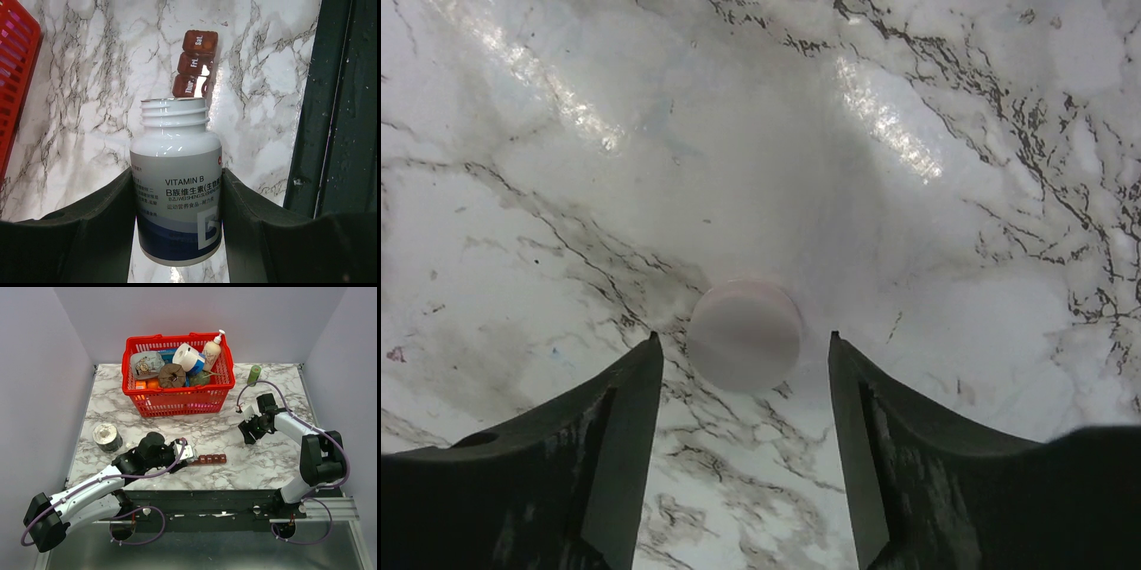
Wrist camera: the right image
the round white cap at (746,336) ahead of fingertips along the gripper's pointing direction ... 0.010 m
